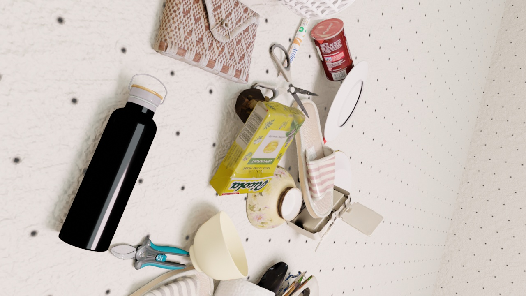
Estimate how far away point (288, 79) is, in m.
0.74
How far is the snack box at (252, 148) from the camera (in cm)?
66.9
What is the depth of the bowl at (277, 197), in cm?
79.0
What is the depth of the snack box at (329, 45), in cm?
83.8
